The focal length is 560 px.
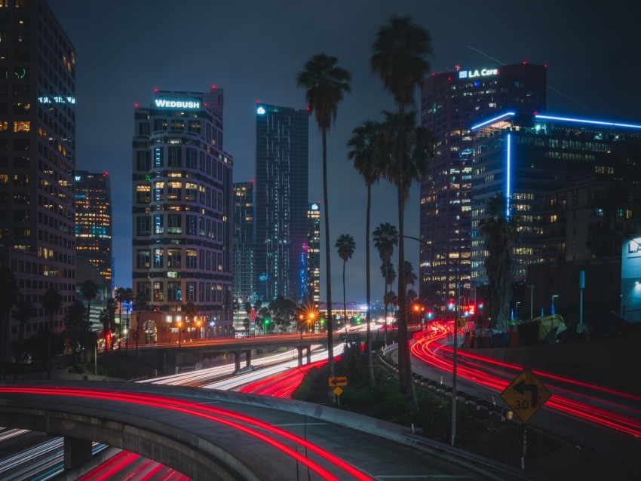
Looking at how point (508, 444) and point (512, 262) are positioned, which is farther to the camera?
point (512, 262)

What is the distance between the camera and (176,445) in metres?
29.3

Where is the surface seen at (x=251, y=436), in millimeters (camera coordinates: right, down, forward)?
(-3657, 10373, 29516)

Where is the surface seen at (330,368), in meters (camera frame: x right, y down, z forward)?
(0.80, 9.99, 43.50)

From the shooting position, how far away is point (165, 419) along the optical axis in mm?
34406

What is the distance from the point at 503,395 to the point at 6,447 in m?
40.8

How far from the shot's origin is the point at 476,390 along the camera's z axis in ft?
137

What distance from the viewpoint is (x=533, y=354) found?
2064 inches

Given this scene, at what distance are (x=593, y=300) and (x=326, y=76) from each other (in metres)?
41.8

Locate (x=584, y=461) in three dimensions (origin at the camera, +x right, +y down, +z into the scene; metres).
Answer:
(9.76, 8.17, 20.62)

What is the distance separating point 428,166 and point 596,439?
2060cm

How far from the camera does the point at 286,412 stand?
1478 inches

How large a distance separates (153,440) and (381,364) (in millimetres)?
35354

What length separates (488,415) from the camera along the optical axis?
28.7 metres

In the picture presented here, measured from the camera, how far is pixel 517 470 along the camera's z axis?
20.9 meters

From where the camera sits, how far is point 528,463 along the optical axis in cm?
2172

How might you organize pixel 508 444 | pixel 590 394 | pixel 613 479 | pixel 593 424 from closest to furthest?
pixel 613 479 → pixel 508 444 → pixel 593 424 → pixel 590 394

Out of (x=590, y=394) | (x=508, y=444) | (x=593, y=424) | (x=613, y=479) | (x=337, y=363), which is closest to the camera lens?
(x=613, y=479)

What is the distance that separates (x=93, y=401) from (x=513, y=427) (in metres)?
30.6

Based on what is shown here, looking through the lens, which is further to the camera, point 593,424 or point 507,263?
point 507,263

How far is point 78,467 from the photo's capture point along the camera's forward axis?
3709 cm

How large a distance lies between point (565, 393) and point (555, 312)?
3570 centimetres

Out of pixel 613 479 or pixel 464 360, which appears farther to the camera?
pixel 464 360
